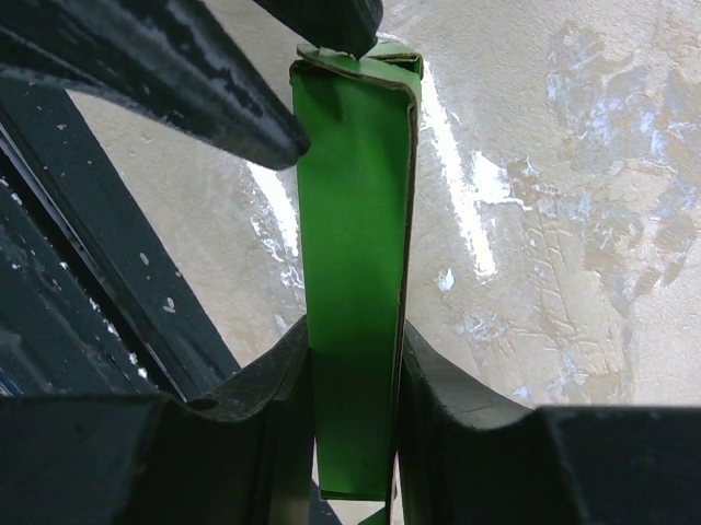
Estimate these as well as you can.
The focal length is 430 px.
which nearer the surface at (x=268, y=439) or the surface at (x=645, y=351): the surface at (x=268, y=439)
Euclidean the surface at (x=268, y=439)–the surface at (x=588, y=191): 0.178 m
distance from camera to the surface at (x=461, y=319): 0.205 m
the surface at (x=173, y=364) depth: 0.217 m
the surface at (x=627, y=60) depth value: 0.166 m
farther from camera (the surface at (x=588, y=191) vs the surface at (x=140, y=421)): the surface at (x=588, y=191)
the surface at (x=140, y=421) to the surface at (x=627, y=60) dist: 0.203 m
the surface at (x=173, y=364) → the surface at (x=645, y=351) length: 0.238 m
